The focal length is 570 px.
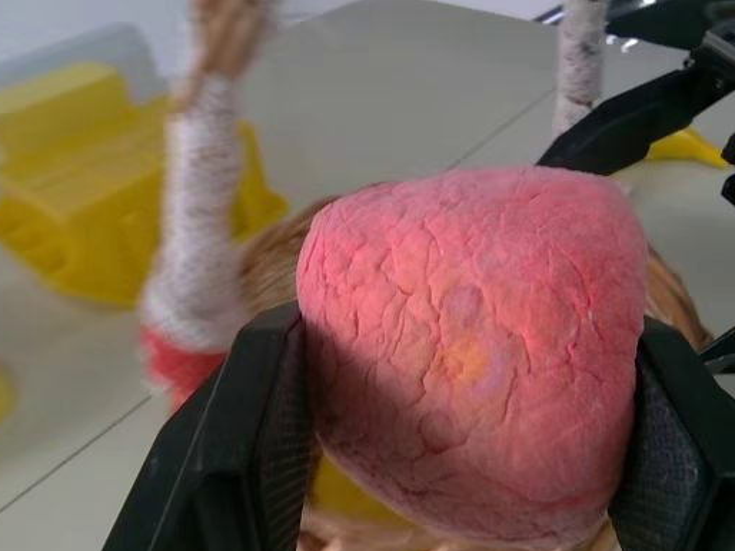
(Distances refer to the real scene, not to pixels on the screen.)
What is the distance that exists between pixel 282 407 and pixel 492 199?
0.136ft

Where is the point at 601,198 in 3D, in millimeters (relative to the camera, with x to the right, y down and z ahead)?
(34, -11, 81)

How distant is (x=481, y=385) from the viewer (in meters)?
0.069

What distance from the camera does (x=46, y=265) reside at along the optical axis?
346 millimetres

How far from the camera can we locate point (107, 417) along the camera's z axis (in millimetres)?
308

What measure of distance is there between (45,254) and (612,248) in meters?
0.359

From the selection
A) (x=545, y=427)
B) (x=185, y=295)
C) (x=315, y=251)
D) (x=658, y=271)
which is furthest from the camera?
(x=658, y=271)

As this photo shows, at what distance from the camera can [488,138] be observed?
49.4cm

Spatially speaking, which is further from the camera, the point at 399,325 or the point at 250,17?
the point at 250,17

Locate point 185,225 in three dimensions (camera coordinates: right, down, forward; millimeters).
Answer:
(-36, -10, 112)

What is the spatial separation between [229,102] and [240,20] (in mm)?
14

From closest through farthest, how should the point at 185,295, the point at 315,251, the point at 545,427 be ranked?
the point at 545,427 < the point at 315,251 < the point at 185,295

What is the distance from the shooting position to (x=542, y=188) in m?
0.083

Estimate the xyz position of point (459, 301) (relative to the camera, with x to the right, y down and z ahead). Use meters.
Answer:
(0.012, 0.003, 0.072)

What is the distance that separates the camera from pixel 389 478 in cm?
7.8

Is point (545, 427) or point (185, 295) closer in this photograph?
point (545, 427)

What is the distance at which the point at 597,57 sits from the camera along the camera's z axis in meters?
0.200

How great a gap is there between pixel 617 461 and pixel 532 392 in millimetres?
15

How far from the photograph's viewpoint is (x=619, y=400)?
6.8cm

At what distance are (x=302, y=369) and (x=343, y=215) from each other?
0.081 feet

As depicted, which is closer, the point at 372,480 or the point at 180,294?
the point at 372,480

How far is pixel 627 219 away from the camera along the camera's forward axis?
79 millimetres

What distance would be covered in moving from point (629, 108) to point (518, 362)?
137 mm
